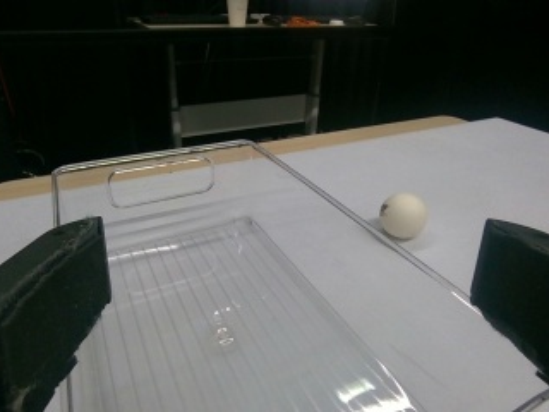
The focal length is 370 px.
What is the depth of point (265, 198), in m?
0.408
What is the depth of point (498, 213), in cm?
38.8
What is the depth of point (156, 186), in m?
0.429
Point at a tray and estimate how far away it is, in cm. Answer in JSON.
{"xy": [237, 284], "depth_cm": 28.7}
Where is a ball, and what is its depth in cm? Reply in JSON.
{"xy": [404, 213], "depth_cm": 32.0}
